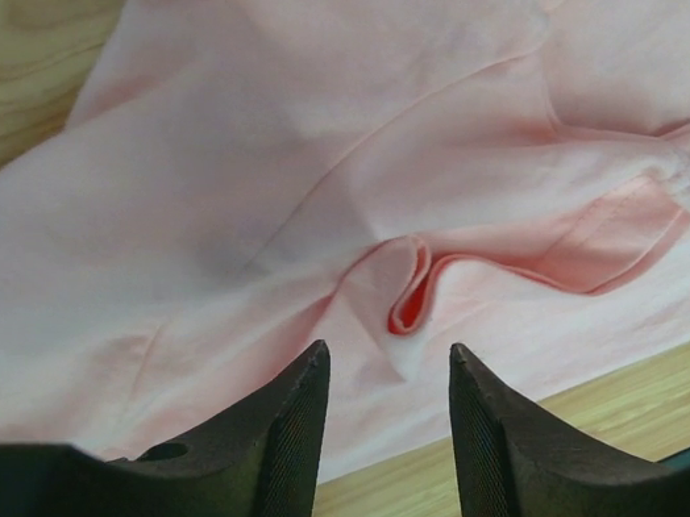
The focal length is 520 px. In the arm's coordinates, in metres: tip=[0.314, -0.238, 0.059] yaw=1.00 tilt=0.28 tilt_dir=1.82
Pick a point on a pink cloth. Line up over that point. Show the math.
Pink cloth: at (387, 162)
Spot straight below the gripper: (381, 328)
Error right in the picture ≈ 0.006 m
Error up in the picture ≈ 0.047 m
Picture right, in the arm's axes = (cos(yaw), sin(yaw)) = (cos(1.00), sin(1.00)) = (0.540, 0.841)
Picture up, in the arm's axes = (-sin(yaw), cos(yaw)) = (-0.841, 0.540)
Move = error right × picture right + error up × picture up = 0.006 × (0.540, 0.841) + 0.047 × (-0.841, 0.540) = (-0.036, 0.030) m
Target = tip + move = (0.314, -0.238) + (-0.036, 0.030) = (0.278, -0.208) m
Distance to move = √((-0.036)² + 0.030²) = 0.047 m
Already lined up (within 0.02 m)? 0.047 ≥ 0.02, so no
